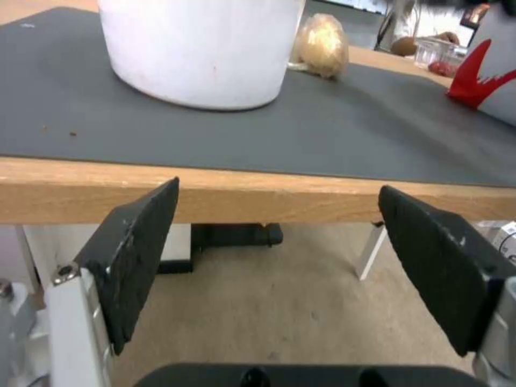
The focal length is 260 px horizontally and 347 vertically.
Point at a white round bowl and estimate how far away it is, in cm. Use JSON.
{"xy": [208, 54], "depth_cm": 20.2}
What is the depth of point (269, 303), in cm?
105.8
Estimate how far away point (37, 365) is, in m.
0.072
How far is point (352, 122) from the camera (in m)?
0.289
